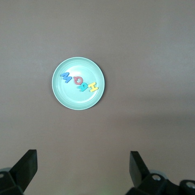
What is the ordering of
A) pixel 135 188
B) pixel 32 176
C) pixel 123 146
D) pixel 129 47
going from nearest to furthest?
pixel 135 188 < pixel 32 176 < pixel 129 47 < pixel 123 146

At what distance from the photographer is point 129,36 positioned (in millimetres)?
594

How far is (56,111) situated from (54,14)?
1.226ft

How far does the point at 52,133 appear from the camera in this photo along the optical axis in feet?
2.114

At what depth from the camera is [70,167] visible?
0.663 metres

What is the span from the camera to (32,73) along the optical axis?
0.613 metres

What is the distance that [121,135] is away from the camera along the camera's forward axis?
2.110 ft

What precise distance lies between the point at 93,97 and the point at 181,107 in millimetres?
352

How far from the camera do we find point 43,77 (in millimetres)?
615

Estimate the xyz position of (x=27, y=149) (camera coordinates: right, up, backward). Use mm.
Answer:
(-298, -221, -653)

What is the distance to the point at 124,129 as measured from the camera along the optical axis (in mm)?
640

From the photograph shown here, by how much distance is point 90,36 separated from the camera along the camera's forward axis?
59.5cm

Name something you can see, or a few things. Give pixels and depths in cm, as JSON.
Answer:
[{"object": "green plate", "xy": [76, 101], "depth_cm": 62.0}]

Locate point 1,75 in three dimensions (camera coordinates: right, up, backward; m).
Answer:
(-0.382, 0.088, -0.614)

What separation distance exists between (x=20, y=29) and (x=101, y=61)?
13.03 inches

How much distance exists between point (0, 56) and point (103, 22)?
0.421 meters

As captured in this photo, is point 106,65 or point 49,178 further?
point 49,178

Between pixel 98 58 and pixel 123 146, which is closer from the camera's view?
pixel 98 58
